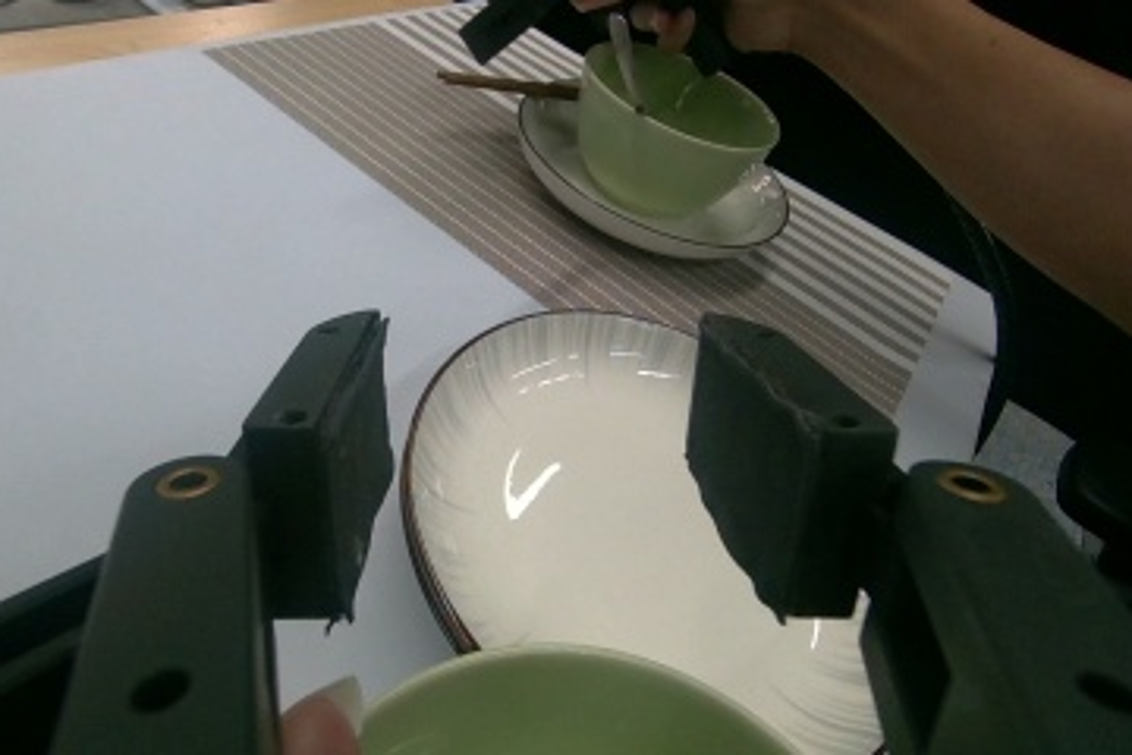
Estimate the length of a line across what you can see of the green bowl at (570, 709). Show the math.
True size ≈ 6.6 cm
Edges: (382, 699), (727, 699)
Size in the image = 727 - 382 = 345 px
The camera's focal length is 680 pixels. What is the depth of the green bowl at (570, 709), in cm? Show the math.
Distance from the camera = focal length * true size / size in the image = 680 * 6.6 / 345 = 13.0 cm
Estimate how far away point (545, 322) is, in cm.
27.5
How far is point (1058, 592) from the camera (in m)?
0.057
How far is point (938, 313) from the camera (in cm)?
45.5
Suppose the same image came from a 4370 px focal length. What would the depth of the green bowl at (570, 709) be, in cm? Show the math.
Distance from the camera = focal length * true size / size in the image = 4370 * 6.6 / 345 = 83.6 cm
